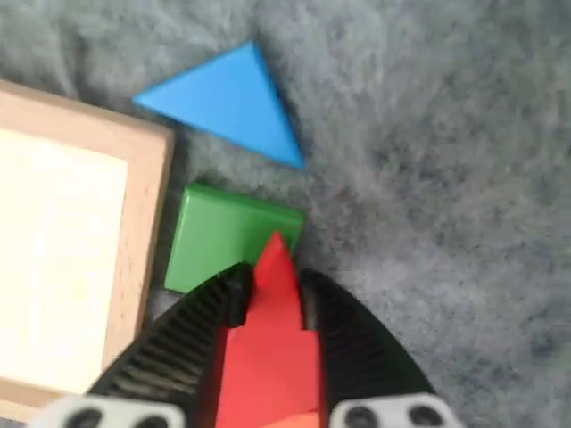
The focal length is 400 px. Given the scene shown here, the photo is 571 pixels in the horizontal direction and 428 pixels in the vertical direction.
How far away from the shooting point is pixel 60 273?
13.6 centimetres

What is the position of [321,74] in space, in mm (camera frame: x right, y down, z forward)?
(11, -36, 110)

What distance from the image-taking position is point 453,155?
0.117 metres

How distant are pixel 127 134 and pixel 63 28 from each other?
0.106ft

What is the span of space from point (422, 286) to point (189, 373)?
85 mm

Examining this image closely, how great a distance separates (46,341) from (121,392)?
0.299ft

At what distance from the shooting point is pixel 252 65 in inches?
3.97

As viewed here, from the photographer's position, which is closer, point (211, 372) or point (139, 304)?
point (211, 372)

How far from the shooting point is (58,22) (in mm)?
106

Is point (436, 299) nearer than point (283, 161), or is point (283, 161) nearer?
point (283, 161)

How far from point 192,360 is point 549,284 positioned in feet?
0.384

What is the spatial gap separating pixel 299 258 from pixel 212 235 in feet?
0.099

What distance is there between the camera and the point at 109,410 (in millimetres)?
71

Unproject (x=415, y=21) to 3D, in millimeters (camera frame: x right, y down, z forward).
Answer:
(34, -48, 103)

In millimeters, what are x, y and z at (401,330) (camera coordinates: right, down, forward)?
(43, 43, 144)

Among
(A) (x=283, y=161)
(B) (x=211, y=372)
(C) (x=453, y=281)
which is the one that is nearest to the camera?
(B) (x=211, y=372)

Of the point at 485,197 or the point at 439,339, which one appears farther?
the point at 439,339

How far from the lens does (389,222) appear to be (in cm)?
12.7

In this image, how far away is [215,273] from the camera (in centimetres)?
12.7

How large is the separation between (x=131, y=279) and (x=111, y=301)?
0.012 m

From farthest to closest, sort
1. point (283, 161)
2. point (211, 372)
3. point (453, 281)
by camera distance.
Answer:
point (453, 281) → point (283, 161) → point (211, 372)

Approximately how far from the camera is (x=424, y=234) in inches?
5.04

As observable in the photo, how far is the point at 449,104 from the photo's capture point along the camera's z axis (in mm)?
111
